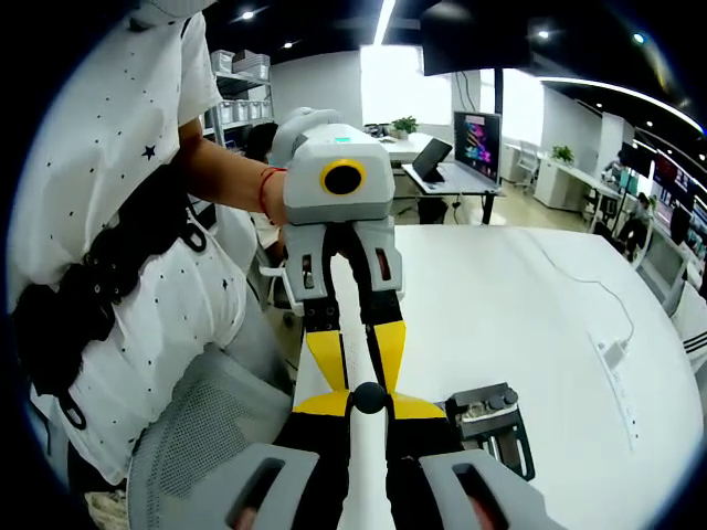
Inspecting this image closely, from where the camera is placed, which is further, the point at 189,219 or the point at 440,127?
the point at 440,127

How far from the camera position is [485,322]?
1.245 ft

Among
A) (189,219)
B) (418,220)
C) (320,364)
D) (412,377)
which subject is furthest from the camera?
(418,220)

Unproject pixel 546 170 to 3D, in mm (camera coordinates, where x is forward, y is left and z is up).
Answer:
(2447, -2746, 1669)

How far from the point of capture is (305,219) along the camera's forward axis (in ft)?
0.523

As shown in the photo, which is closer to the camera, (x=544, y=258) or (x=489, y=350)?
(x=489, y=350)

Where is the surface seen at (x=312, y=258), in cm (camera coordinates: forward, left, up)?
(15.6, 3.6, 1.5)

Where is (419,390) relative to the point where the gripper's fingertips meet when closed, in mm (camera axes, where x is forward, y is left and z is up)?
(174, -73, -93)

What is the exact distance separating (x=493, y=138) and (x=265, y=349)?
79.8 centimetres

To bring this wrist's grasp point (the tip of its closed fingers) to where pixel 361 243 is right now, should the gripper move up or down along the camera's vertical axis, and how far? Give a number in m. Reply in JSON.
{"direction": "up", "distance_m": 0.089}

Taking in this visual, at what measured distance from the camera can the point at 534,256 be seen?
52.6cm

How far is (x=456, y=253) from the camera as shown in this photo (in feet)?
1.790

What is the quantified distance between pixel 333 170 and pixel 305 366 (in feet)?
0.980

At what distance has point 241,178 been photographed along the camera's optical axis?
228 millimetres

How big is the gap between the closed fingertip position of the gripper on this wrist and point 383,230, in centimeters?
11.1

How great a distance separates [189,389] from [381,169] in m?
0.278

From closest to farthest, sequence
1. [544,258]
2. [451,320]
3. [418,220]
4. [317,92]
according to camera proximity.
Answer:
[451,320] → [544,258] → [418,220] → [317,92]

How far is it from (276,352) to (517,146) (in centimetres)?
517.4

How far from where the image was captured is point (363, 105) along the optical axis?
3.250 metres

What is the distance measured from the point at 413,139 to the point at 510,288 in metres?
2.680

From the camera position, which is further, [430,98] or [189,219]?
[430,98]

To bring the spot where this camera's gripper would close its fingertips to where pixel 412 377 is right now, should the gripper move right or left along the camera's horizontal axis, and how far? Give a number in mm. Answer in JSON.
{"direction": "right", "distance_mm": 66}

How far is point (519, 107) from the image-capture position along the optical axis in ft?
9.310

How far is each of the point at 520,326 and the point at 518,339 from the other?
0.114 ft

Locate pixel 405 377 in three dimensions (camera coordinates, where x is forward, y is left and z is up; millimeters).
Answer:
(318, -61, -140)

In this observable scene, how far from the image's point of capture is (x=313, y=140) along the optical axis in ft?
0.388

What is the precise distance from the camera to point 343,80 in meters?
2.923
